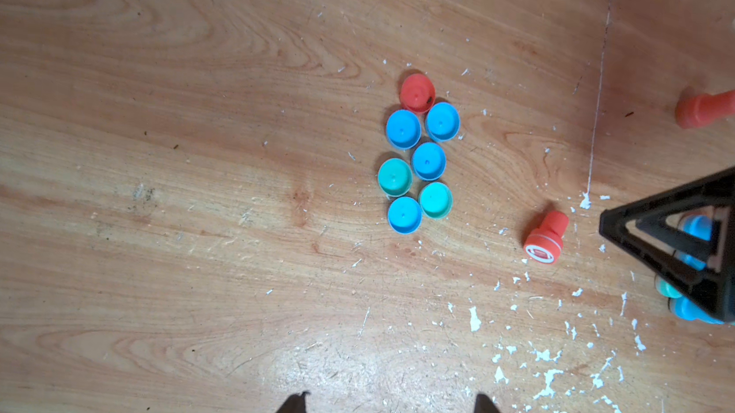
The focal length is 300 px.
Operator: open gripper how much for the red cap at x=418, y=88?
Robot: 2.7 cm
